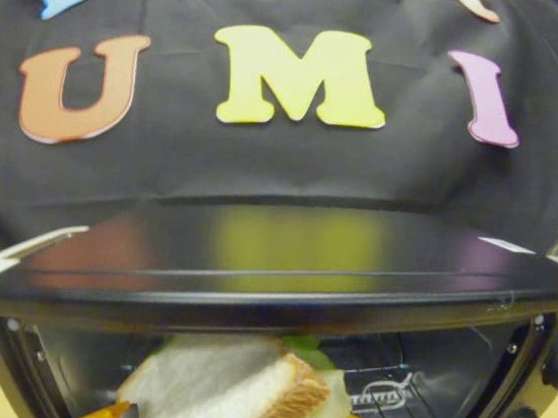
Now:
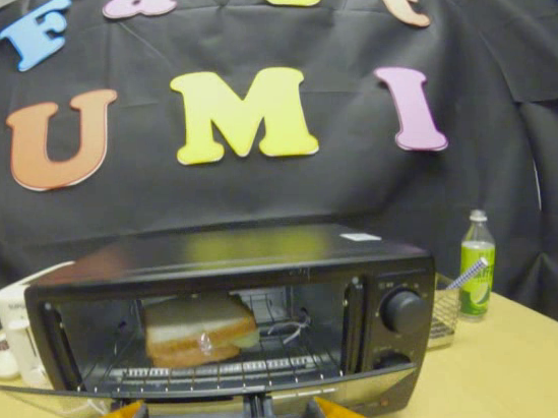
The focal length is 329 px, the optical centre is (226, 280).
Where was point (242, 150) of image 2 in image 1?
[296, 112]
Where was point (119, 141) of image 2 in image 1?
[148, 91]
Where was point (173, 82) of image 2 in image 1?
[218, 33]
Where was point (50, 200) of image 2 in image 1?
[60, 154]
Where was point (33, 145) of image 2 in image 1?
[47, 92]
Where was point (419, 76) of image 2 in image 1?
[493, 67]
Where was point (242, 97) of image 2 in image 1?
[300, 55]
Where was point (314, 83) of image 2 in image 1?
[382, 54]
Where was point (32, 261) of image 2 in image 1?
[32, 223]
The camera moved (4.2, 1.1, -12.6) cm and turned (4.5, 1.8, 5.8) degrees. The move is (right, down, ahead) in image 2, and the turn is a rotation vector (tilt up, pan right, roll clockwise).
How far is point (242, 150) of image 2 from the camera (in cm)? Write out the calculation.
Match in image 1: (296, 112)
Lens distortion: too large to triangulate
Estimated depth: about 67.0 cm
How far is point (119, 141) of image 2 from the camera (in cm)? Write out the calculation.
Match in image 1: (148, 91)
Lens distortion: too large to triangulate
Estimated depth: about 66.9 cm
